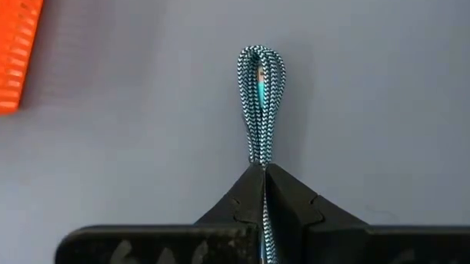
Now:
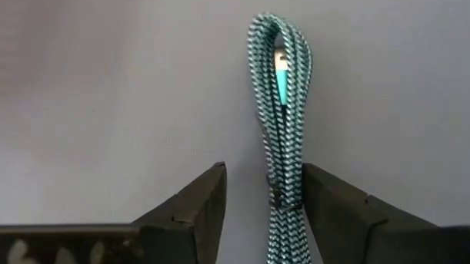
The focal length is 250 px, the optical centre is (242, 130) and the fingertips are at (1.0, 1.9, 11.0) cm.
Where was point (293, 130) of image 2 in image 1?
[266, 127]
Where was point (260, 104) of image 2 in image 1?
[244, 109]
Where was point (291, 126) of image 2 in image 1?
[265, 124]
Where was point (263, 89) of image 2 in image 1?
[247, 98]
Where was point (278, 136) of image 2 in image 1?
[256, 130]
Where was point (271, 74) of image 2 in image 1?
[254, 87]
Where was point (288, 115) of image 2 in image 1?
[263, 117]
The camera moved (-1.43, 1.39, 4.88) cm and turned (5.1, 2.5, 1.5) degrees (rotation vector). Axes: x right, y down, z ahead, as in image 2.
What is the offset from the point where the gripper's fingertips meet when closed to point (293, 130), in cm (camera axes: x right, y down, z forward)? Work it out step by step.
Same point in image 1: (266, 127)
Lens distortion: small
Corrected for the turn = (266, 127) rotated by (-5.1, -2.5, -1.5) degrees = (255, 149)
Shift in x = 255 − 293 = -38 px
Pixels from centre = 255 − 242 = 13 px
Depth = (focal length × move right − pixels from centre × move ahead) ÷ shift = (250 × (-1.43) − 13 × 4.88) ÷ (-38) = (-357.5 − 63.44) ÷ (-38) = -420.94 ÷ (-38) = 11.1 cm
Right of the camera = (x − centre x) × depth ÷ focal length = (293 − 242) × 11.1 ÷ 250 = 2.3 cm
Down from the camera = (y − centre y) × depth ÷ focal length = (130 − 130) × 11.1 ÷ 250 = 0.0 cm
From the fingertips = (right, down, depth) − fingertips = (2.3, 0.0, 11.1) − (1.0, 1.9, 11.0) = (1.3, -1.9, 0.1) cm
Is that point where the fingertips would close? maybe
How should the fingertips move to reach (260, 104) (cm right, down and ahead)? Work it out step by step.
Same point in image 1: (244, 109)
Lens distortion: small
Corrected for the turn = (244, 109) rotated by (-5.1, -2.5, -1.5) degrees = (233, 131)
Shift in x = 233 − 260 = -27 px
Pixels from centre = 233 − 242 = -9 px
Depth = (focal length × move right − pixels from centre × move ahead) ÷ shift = (250 × (-1.43) − (-9) × 4.88) ÷ (-27) = (-357.5 − (-43.92)) ÷ (-27) = -313.58 ÷ (-27) = 11.6 cm
Right of the camera = (x − centre x) × depth ÷ focal length = (260 − 242) × 11.6 ÷ 250 = 0.8 cm
Down from the camera = (y − centre y) × depth ÷ focal length = (104 − 130) × 11.6 ÷ 250 = -1.2 cm
From the fingertips = (right, down, depth) − fingertips = (0.8, -1.2, 11.6) − (1.0, 1.9, 11.0) = (-0.2, -3.1, 0.6) cm
Is that point where the fingertips would close? no
